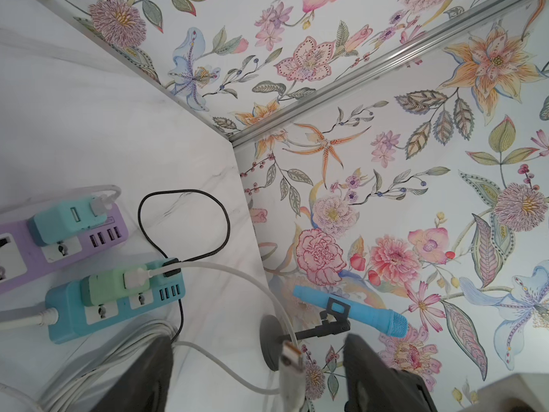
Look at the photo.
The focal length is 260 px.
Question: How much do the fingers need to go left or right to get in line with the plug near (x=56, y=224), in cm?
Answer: Left: 16.4 cm

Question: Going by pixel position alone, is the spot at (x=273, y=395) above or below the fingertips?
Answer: Below

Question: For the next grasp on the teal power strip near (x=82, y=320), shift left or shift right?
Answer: Left

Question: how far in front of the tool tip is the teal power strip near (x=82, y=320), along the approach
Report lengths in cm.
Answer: 10.3 cm

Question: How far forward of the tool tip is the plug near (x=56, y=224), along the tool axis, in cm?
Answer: 11.8 cm

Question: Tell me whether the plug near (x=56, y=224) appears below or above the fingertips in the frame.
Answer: Above

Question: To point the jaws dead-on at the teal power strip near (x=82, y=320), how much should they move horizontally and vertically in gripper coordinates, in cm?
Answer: Left: 16.1 cm; down: 10.5 cm

